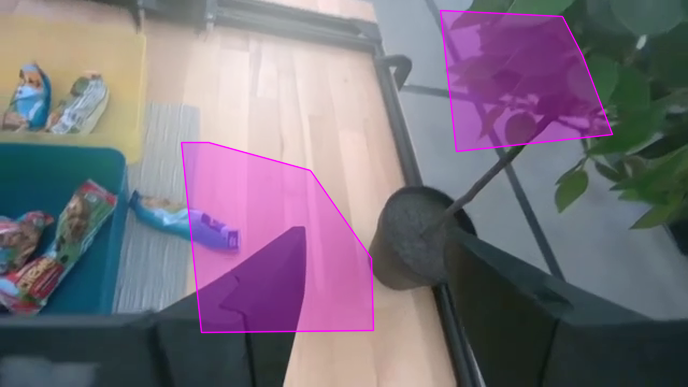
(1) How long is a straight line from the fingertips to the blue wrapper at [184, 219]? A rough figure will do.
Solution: 329mm
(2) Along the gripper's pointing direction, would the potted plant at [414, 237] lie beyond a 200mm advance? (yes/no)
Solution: yes
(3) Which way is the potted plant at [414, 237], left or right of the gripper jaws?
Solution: right
